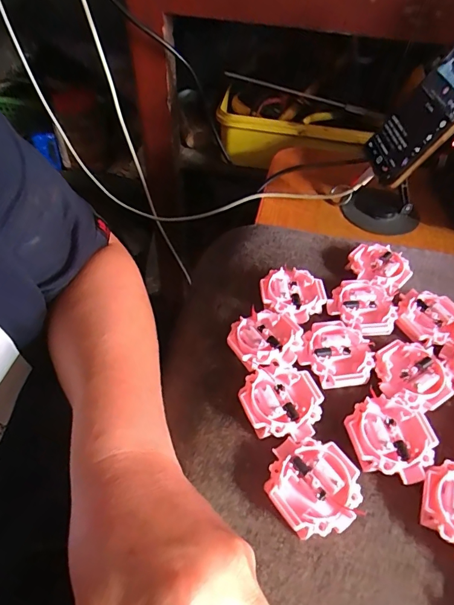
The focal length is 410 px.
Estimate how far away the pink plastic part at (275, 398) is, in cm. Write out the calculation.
Opposite edges: (238, 398), (324, 398)
Actual span ≈ 5.8 cm
Apparent span = 324 - 238 = 86 px
Depth = focal length × actual span / apparent span = 410 × 5.8 / 86 = 27.7 cm
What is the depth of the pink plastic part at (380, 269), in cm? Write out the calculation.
Opposite edges: (354, 248), (404, 284)
Actual span ≈ 5.6 cm
Apparent span = √((404 - 354)² + (284 - 248)²) = 62 px
Depth = focal length × actual span / apparent span = 410 × 5.6 / 62 = 37.0 cm
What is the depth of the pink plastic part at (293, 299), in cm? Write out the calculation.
Opposite edges: (260, 295), (326, 295)
Actual span ≈ 5.6 cm
Apparent span = 326 - 260 = 66 px
Depth = focal length × actual span / apparent span = 410 × 5.6 / 66 = 34.8 cm
